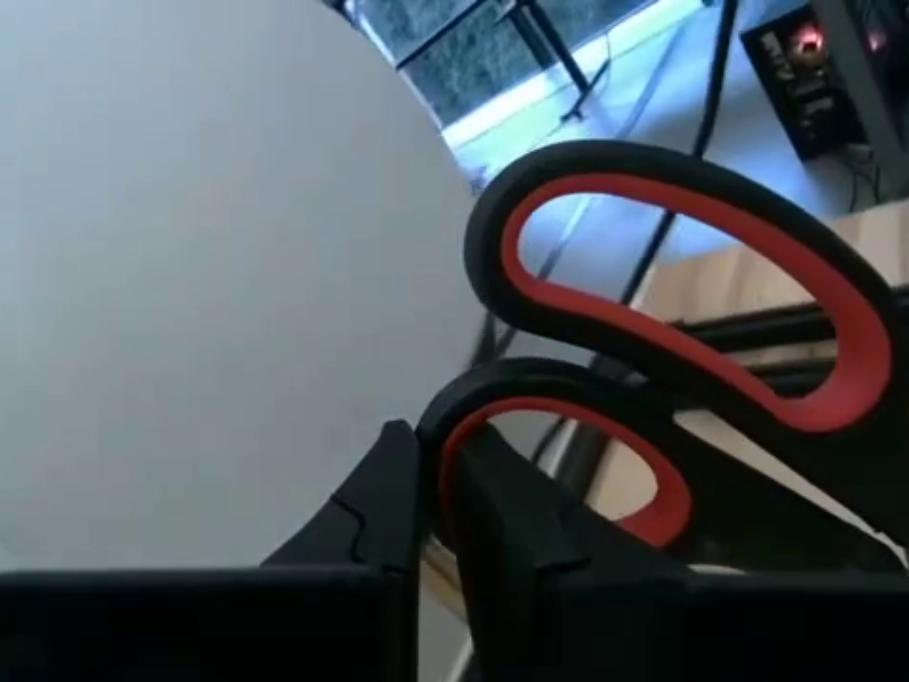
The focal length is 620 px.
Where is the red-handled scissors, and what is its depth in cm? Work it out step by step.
Location: (837, 432)
Edge pixels: (713, 409), (819, 223)
Size in the image = √((819 - 713)² + (409 - 223)²) = 214 px
True size ≈ 3.2 cm
Depth = focal length × true size / size in the image = 620 × 3.2 / 214 = 9.3 cm
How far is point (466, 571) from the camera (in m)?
0.085
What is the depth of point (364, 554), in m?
0.062
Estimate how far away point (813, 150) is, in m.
1.990
